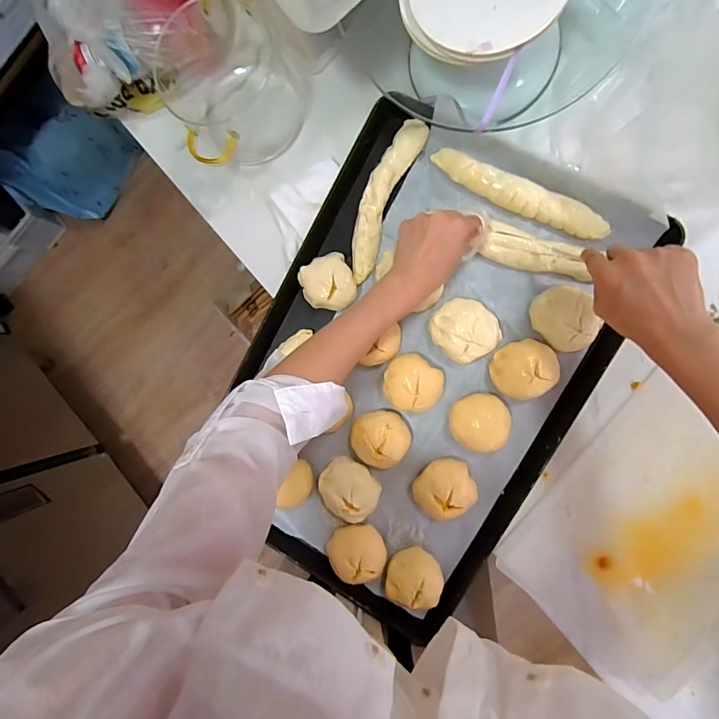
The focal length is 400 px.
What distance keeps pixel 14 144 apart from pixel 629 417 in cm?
176.2

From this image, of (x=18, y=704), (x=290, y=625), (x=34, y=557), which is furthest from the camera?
(x=34, y=557)

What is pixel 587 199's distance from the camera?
471 millimetres

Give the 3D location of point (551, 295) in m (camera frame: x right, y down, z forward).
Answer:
(0.224, -0.074, 0.461)

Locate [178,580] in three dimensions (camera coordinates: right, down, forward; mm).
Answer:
(-105, 129, 230)

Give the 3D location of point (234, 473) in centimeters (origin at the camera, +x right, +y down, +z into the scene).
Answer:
(-9.4, 8.6, 29.9)

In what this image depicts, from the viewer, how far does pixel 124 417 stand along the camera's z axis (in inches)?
59.11

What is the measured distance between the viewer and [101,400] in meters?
1.530

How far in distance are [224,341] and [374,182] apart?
1201mm

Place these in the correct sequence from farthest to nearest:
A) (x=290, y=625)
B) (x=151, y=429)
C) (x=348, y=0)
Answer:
1. (x=151, y=429)
2. (x=348, y=0)
3. (x=290, y=625)

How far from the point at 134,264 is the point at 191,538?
59.98 inches

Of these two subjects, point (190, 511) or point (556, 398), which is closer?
point (190, 511)

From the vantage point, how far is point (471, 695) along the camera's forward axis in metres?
0.236

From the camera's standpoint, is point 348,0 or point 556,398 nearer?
point 348,0

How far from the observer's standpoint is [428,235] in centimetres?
40.8

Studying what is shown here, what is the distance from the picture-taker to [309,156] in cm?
54.3

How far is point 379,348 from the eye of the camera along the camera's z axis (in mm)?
495

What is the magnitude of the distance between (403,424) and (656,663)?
0.412 m

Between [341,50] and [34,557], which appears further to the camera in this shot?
[34,557]

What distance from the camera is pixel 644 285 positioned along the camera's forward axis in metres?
0.336

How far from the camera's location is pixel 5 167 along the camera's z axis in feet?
4.139

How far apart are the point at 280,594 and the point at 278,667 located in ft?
0.137

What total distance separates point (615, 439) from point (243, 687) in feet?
1.587
